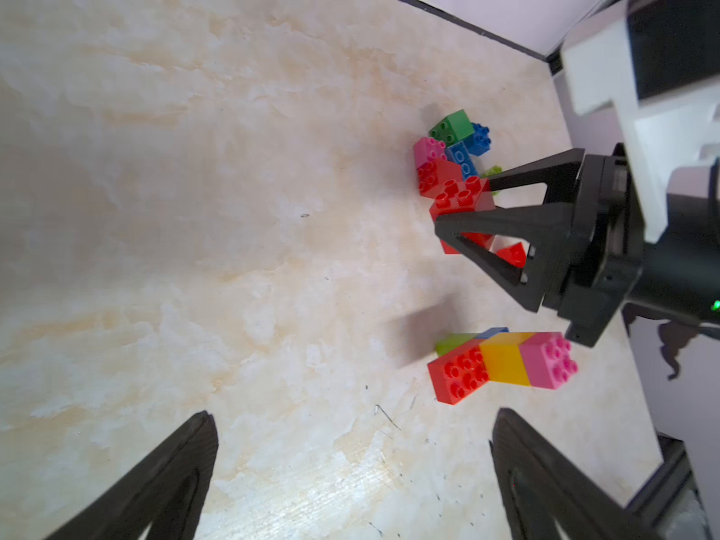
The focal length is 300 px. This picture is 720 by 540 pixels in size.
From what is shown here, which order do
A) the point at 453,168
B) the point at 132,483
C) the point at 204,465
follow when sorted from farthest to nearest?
the point at 453,168 → the point at 204,465 → the point at 132,483

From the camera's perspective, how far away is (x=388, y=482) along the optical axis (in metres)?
0.276

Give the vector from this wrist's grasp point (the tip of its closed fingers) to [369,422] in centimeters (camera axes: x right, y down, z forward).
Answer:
(1.1, 8.0, 18.0)

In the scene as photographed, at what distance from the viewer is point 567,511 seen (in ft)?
0.223

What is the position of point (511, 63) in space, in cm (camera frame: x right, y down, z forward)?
(26.7, -34.3, 53.2)

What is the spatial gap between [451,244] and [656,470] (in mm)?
599

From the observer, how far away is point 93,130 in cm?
20.6

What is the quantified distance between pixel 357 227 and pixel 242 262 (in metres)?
0.118

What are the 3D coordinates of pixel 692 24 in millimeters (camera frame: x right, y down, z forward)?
(110, -76, 100)

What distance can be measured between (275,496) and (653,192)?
0.933 feet

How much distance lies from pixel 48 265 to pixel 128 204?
0.190 ft

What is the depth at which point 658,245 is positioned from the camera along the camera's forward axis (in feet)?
0.493

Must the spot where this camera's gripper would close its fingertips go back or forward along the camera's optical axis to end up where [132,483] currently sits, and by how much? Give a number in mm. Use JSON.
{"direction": "back", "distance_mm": 32}

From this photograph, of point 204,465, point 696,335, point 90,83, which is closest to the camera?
point 204,465

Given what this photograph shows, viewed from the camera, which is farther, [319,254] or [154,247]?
[319,254]

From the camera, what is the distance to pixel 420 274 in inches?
13.32

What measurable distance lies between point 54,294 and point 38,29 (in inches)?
7.01

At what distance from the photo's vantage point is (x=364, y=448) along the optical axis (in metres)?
0.270

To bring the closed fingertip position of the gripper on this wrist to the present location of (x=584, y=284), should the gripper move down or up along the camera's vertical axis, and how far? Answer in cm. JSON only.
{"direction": "up", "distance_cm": 4.0}

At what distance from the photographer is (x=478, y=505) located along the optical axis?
0.321 m

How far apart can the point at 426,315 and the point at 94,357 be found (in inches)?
11.02

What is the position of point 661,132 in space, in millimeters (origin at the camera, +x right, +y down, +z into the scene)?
(121, -52, 124)

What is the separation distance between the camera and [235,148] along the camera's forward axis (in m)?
0.257

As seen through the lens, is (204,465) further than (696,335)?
No

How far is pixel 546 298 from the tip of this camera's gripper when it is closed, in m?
0.143

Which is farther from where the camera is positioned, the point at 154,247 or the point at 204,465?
the point at 154,247

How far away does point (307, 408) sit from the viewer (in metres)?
0.250
